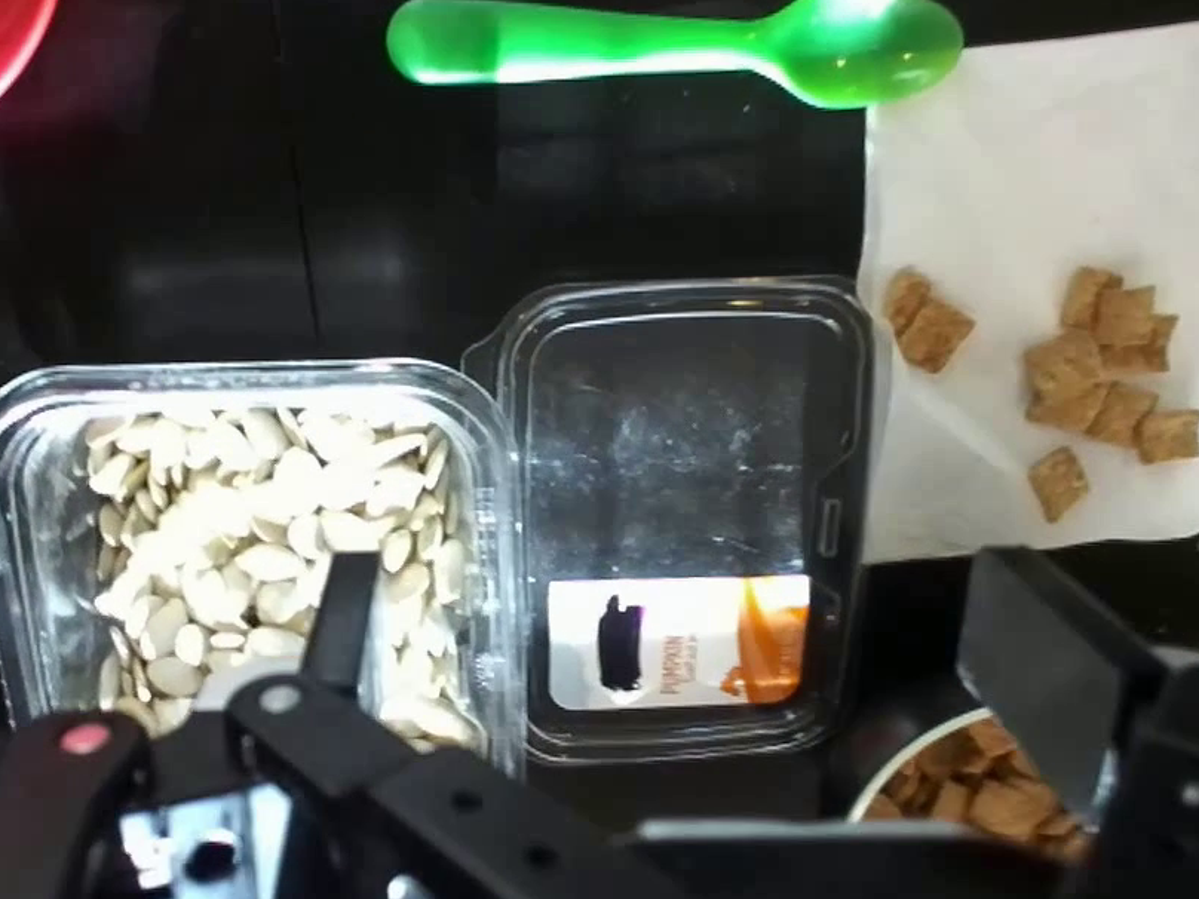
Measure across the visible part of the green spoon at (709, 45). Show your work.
Actual size: about 16.1 cm
Edges: (386, 45), (963, 45)
Apparent size = 963 - 386 = 577 px
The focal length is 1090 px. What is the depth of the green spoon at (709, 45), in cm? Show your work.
Distance = focal length * actual size / apparent size = 1090 * 16.1 / 577 = 30.4 cm
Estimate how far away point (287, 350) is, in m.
0.338
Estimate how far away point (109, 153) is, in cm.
31.4
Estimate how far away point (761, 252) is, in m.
0.334
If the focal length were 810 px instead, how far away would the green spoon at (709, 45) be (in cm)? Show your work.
Distance = focal length * actual size / apparent size = 810 * 16.1 / 577 = 22.6 cm
